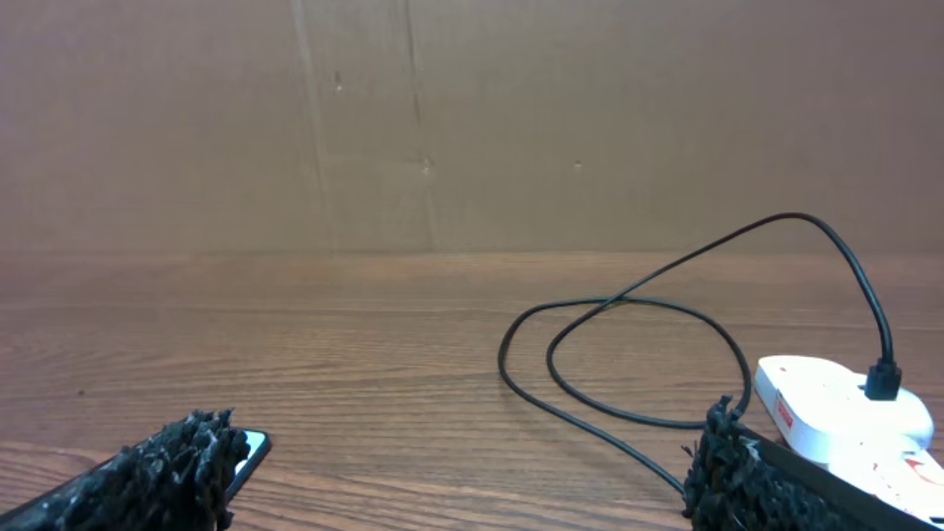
the connector horizontal offset from tool tip - right: 23.1 cm
measured depth of the connector - 26.4 cm
